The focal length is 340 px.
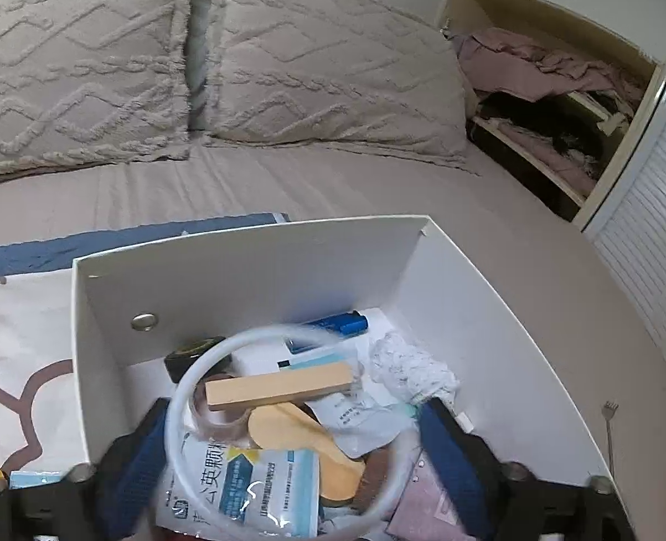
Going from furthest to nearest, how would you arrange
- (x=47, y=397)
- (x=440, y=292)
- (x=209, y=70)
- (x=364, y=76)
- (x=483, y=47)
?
(x=483, y=47) > (x=364, y=76) > (x=209, y=70) > (x=440, y=292) > (x=47, y=397)

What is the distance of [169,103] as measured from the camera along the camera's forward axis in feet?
1.524

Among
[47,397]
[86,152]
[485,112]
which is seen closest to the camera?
[47,397]

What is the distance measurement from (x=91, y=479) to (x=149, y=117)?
1.784ft

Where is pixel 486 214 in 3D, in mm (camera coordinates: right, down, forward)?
(315, -120, 644)

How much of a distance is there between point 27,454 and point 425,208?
2.021ft

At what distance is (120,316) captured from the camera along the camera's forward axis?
0.187 m

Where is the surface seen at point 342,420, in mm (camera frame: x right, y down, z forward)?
(8, 97, 207)

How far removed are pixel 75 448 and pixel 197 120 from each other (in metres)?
0.545

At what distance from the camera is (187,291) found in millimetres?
206

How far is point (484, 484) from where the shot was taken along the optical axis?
6.7cm

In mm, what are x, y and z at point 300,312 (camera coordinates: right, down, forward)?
(-27, 34, 279)

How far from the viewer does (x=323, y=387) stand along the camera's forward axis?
213 mm

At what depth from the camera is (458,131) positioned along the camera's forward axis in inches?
31.01

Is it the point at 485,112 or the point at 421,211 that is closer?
the point at 421,211

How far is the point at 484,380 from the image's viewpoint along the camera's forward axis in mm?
240

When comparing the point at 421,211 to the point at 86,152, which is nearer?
the point at 86,152

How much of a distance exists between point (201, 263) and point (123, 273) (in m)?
0.049

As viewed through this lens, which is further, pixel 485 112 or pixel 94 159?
pixel 485 112

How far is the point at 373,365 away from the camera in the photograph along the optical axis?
274 millimetres

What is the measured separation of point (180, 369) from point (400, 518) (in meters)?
0.173

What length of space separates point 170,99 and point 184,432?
20.06 inches

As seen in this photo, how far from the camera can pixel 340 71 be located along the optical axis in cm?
56.7
